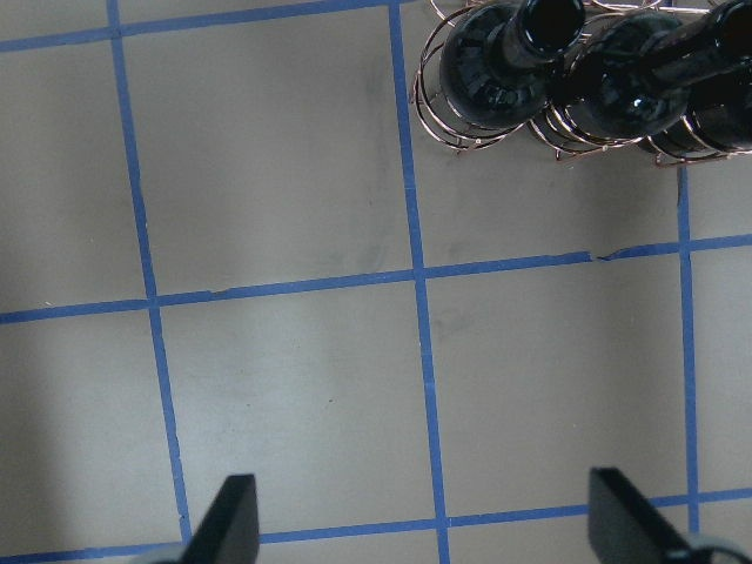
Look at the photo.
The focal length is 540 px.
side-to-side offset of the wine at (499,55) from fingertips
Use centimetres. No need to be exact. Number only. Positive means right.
5
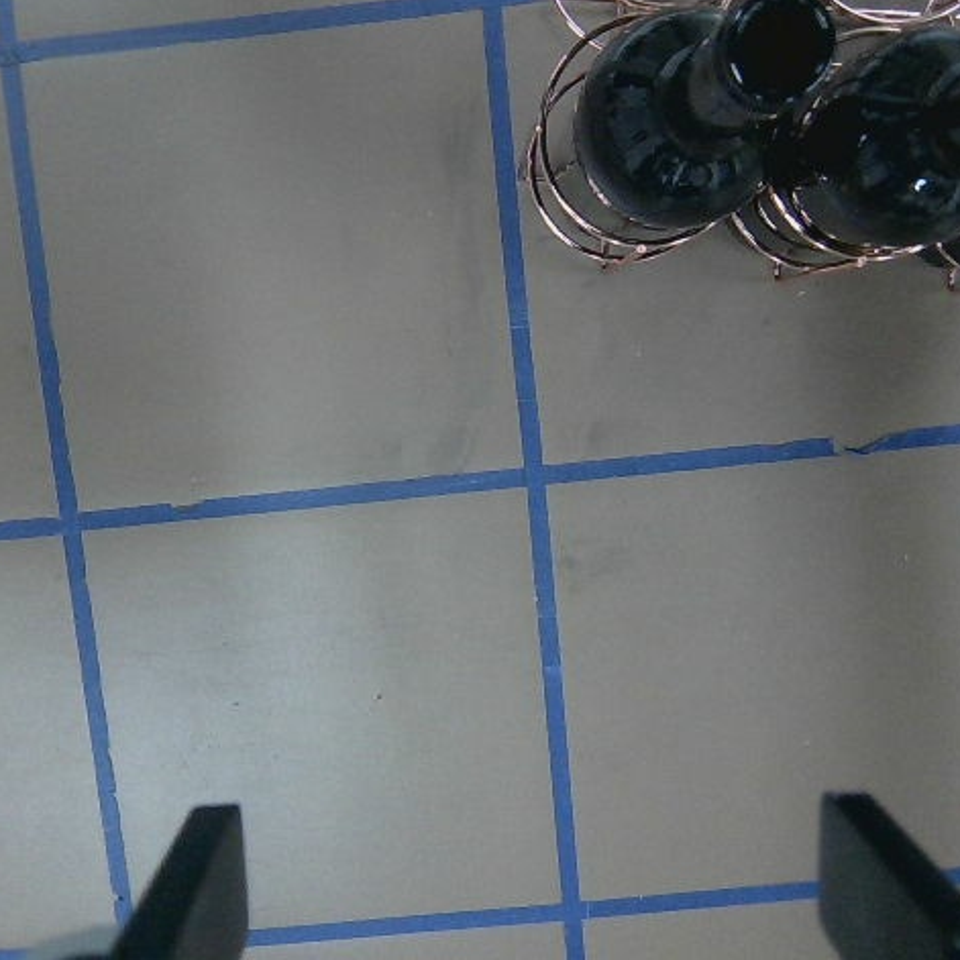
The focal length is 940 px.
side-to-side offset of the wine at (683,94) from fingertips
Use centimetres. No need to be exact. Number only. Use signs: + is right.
6
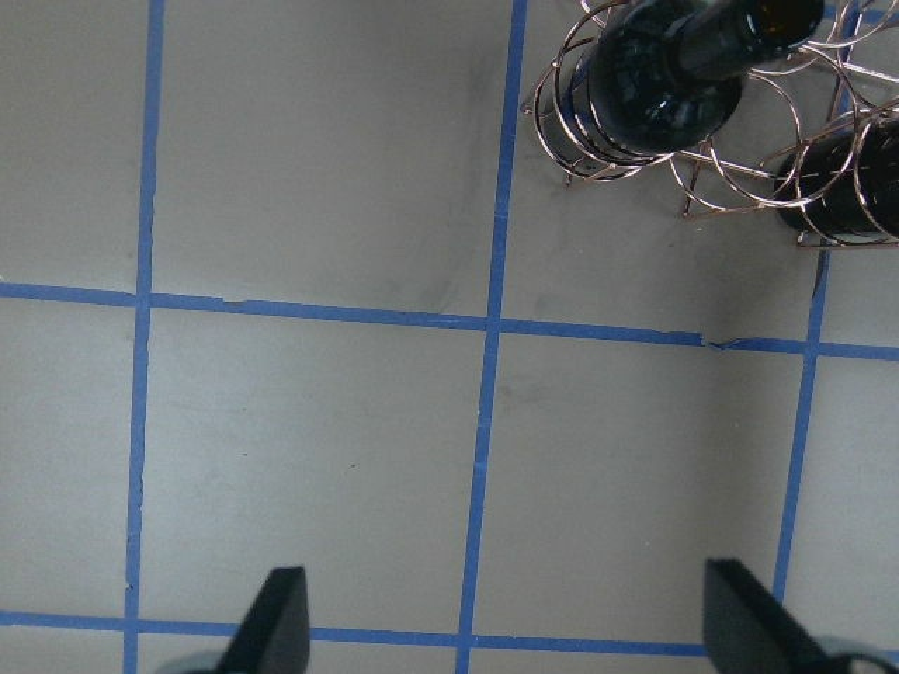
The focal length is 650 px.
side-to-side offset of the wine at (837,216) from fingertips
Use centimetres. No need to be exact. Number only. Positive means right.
22
